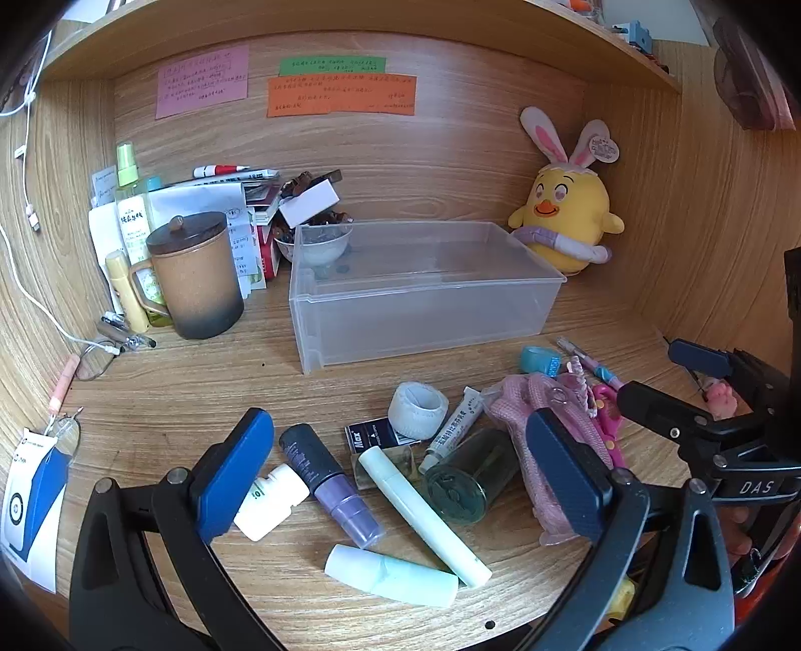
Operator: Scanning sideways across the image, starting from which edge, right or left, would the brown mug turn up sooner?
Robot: Left
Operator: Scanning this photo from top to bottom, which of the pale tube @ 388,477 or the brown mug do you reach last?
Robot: The pale tube
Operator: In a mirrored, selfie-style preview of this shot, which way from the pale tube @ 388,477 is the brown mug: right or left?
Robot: Right
